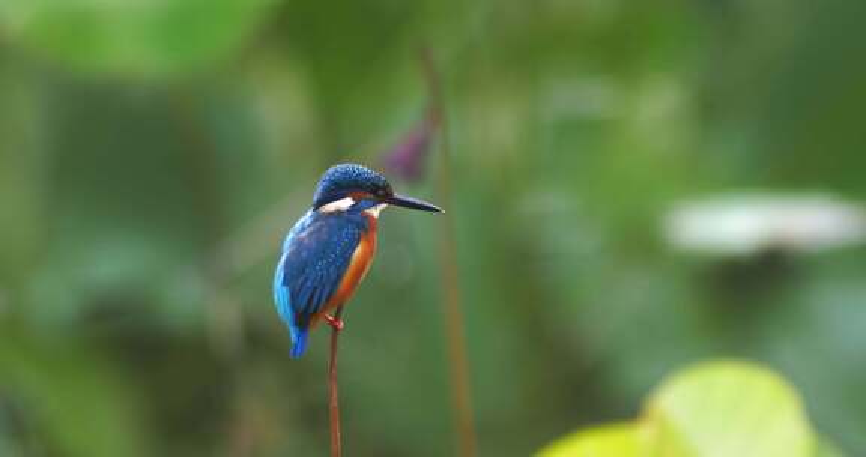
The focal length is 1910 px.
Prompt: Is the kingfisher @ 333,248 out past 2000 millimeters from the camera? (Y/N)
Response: N

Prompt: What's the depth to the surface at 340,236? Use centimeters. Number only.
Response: 118.1

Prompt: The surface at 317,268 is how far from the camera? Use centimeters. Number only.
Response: 117.5

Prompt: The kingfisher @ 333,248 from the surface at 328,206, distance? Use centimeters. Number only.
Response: 3.0

